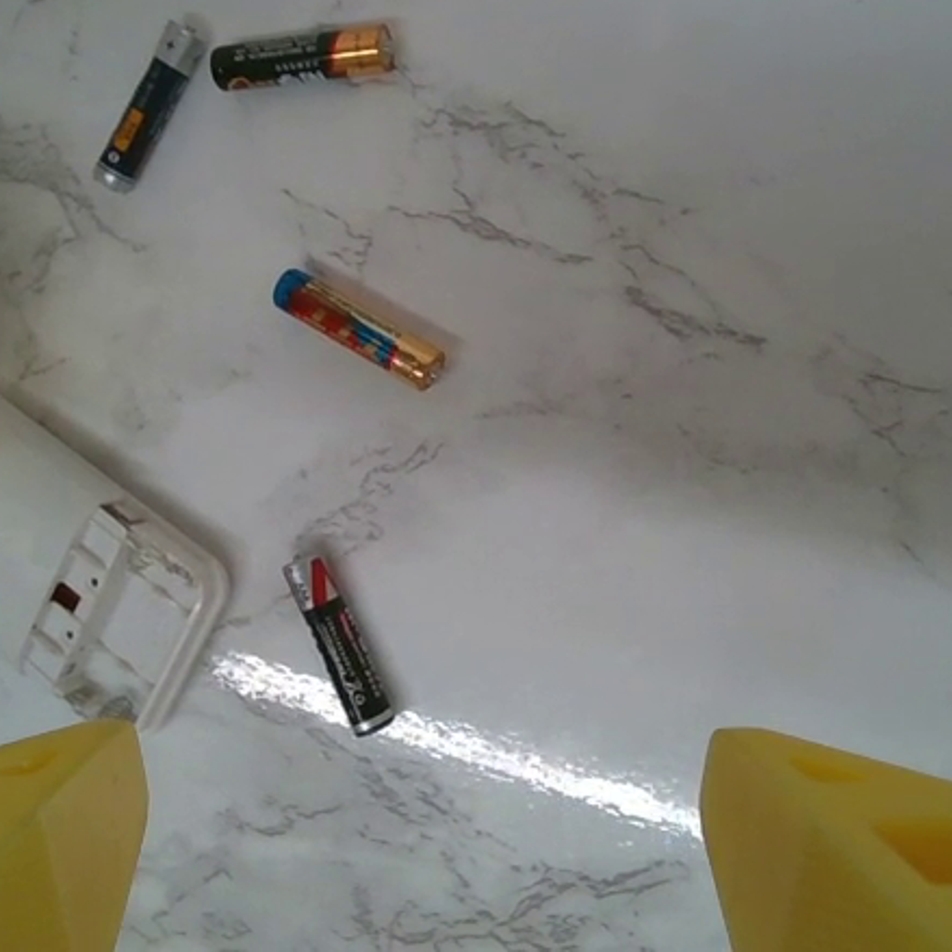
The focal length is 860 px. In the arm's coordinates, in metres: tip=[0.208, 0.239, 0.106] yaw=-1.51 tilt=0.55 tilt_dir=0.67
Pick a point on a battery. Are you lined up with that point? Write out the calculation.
Battery: pixel (122, 161)
Where the gripper would land: (574, 612)
Gap right in the picture: about -0.109 m
Gap up in the picture: about 0.105 m
Picture right, in the arm's axes = (cos(yaw), sin(yaw)) = (cos(-1.51), sin(-1.51)) = (0.061, -0.998)
Picture up, in the arm's axes = (-sin(yaw), cos(yaw)) = (0.998, 0.061)
Move = gap right * picture right + gap up * picture up = -0.109 * (0.061, -0.998) + 0.105 * (0.998, 0.061) = (0.098, 0.115) m
New position = tip + move = (0.208, 0.239) + (0.098, 0.115) = (0.306, 0.354) m
Length of the move = sqrt(0.098^2 + 0.115^2) = 0.151 m
Lined up (within 0.02 m)? 0.151 >= 0.02, so no
